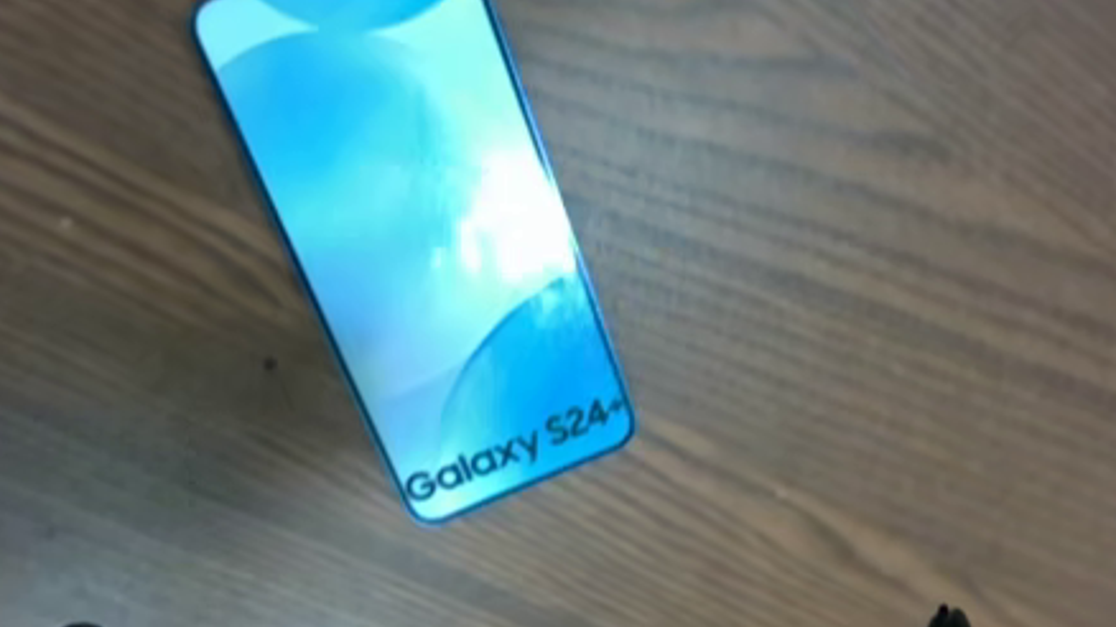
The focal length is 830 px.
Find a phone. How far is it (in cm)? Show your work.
Position in the image: (355, 49)
Opposite edges: (299, 269), (551, 172)
Apparent size = √((551 − 299)² + (269 − 172)²) = 270 px
Real size ≈ 7.4 cm
Depth = focal length × real size / apparent size = 830 × 7.4 / 270 = 22.7 cm
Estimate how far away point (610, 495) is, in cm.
26.8
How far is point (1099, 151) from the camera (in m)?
0.270
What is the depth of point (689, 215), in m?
0.250
